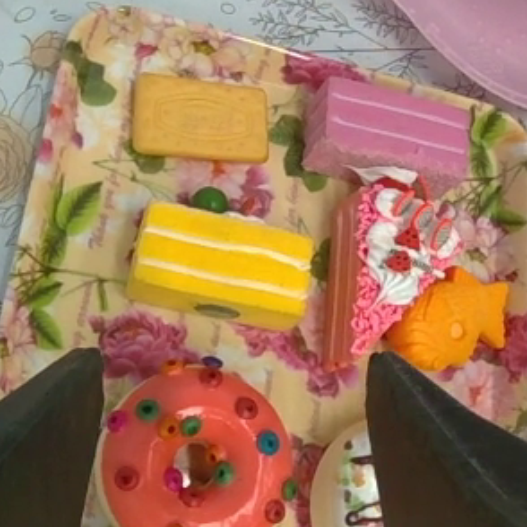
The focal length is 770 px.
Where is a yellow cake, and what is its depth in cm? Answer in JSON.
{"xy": [221, 262], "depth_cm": 27.9}
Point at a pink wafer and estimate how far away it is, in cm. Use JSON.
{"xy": [386, 129], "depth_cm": 31.6}
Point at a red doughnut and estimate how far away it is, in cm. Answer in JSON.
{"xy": [196, 459], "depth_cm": 26.2}
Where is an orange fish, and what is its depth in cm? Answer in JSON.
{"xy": [452, 319], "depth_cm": 31.1}
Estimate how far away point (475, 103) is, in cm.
35.0
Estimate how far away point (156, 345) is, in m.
0.293
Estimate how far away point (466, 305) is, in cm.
31.7
